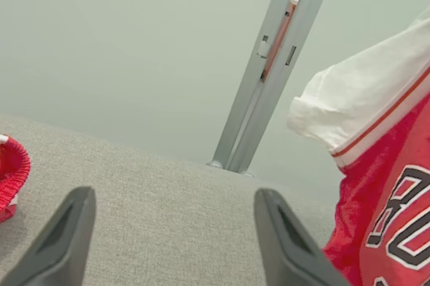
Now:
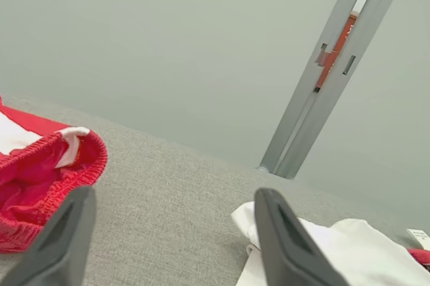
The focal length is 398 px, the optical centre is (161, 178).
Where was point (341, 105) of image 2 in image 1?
[284, 96]
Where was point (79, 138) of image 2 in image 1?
[0, 147]
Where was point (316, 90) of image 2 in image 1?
[262, 81]
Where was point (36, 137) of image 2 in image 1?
out of view
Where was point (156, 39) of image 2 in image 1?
[97, 39]
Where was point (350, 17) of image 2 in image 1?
[289, 8]
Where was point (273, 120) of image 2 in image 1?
[221, 114]
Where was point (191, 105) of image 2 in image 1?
[138, 104]
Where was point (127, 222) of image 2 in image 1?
hidden
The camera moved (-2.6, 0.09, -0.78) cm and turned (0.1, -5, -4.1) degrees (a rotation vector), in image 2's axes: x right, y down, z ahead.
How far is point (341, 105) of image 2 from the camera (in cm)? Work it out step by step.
Match in image 1: (284, 96)
Lens distortion: small
With the camera's turn undone = (284, 96) rotated by (-0.1, 5, 4.1) degrees = (329, 105)
Disparity in x = 329 - 341 = -12 px
Pixels from centre = 329 - 161 = 168 px
Depth = (focal length * move right - pixels from centre * move ahead) / disparity = (398 * (-2.6) - 168 * (-0.78)) / (-12) = (-1034.8 - (-131.04)) / (-12) = -903.76 / (-12) = 75.3 cm
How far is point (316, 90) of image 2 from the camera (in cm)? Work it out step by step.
Match in image 1: (262, 81)
Lens distortion: small
With the camera's turn undone = (262, 81) rotated by (-0.1, 5, 4.1) degrees = (307, 88)
Disparity in x = 307 - 316 = -9 px, too small to triangulate
Estimated depth ≈ 74.4 cm
